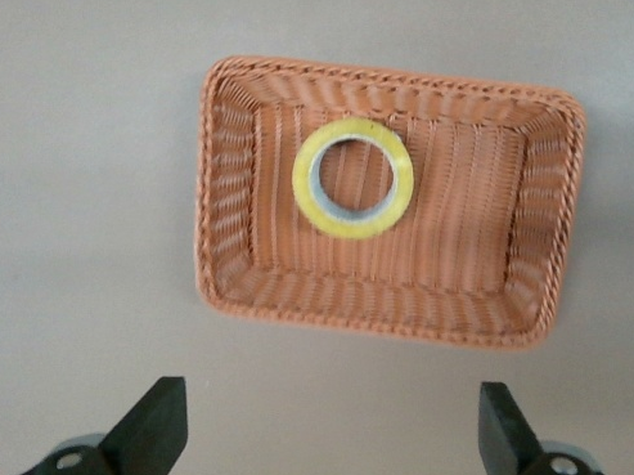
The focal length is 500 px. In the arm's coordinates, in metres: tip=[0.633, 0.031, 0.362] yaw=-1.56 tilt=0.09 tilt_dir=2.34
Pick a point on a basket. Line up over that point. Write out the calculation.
Basket: pixel (376, 74)
Going straight down, the gripper lands at: (375, 237)
Error right in the picture ≈ 0.005 m
Error up in the picture ≈ 0.148 m
Picture right, in the arm's axes = (cos(yaw), sin(yaw)) = (cos(-1.56), sin(-1.56)) = (0.011, -1.000)
Picture up, in the arm's axes = (-sin(yaw), cos(yaw)) = (1.000, 0.011)
Move = error right * picture right + error up * picture up = 0.005 * (0.011, -1.000) + 0.148 * (1.000, 0.011) = (0.148, -0.003) m
Goal = tip + move = (0.633, 0.031) + (0.148, -0.003) = (0.781, 0.028) m
Length of the move = sqrt(0.148^2 + (-0.003)^2) = 0.148 m
Lined up to begin with (within 0.02 m)? 0.148 >= 0.02, so no
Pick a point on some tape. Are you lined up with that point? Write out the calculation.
Tape: pixel (351, 229)
Going straight down, the gripper lands at: (375, 237)
Error right in the picture ≈ -0.022 m
Error up in the picture ≈ 0.008 m
Picture right, in the arm's axes = (cos(yaw), sin(yaw)) = (cos(-1.56), sin(-1.56)) = (0.011, -1.000)
Picture up, in the arm's axes = (-sin(yaw), cos(yaw)) = (1.000, 0.011)
Move = error right * picture right + error up * picture up = -0.022 * (0.011, -1.000) + 0.008 * (1.000, 0.011) = (0.008, 0.022) m
Goal = tip + move = (0.633, 0.031) + (0.008, 0.022) = (0.641, 0.053) m
Length of the move = sqrt(0.008^2 + 0.022^2) = 0.023 m
Lined up (within 0.02 m)? 0.023 >= 0.02, so no
